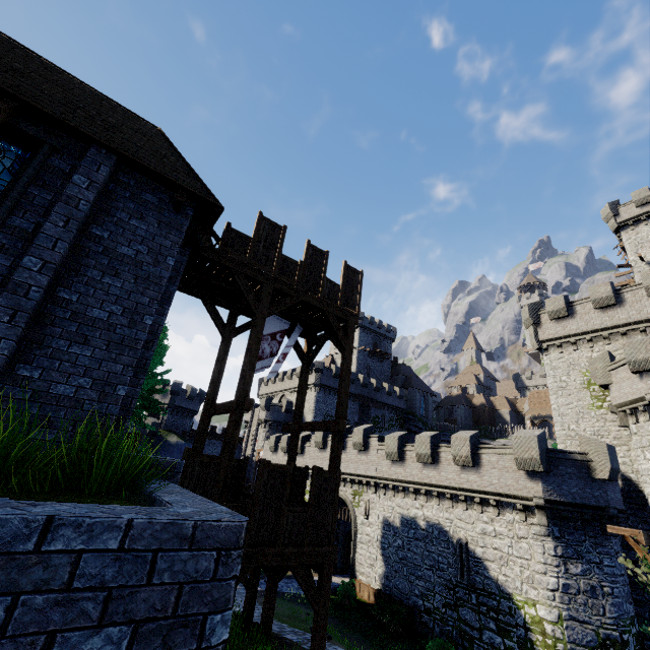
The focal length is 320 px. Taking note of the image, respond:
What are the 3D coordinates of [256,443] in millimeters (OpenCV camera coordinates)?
(-10573, 18249, 50125)

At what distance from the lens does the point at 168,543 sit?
2219mm

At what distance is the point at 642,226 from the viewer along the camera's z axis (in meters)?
33.5

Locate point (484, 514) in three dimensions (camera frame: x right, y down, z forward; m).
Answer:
(9.63, 11.40, 19.56)

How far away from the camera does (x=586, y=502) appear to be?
1688 cm

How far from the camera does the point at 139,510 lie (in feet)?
7.93

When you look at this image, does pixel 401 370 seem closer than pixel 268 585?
No

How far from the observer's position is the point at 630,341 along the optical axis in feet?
63.1

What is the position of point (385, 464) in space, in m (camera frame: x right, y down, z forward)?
(4.86, 11.23, 26.14)

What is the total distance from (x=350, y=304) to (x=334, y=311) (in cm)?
100

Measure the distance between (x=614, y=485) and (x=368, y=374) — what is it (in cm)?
4698

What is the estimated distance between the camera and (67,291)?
6.13 metres

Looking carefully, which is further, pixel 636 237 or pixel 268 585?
pixel 636 237

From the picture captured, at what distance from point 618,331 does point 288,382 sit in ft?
144

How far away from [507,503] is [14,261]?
77.5ft

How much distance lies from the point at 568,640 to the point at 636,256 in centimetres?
3469

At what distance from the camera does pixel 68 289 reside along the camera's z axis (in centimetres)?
615

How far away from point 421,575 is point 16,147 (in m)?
27.8

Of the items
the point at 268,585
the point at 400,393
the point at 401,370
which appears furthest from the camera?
the point at 401,370

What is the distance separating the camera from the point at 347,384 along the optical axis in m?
12.1

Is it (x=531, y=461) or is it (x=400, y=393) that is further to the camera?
(x=400, y=393)

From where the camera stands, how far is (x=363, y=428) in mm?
28859

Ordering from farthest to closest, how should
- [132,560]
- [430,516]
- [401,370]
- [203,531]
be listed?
[401,370] → [430,516] → [203,531] → [132,560]
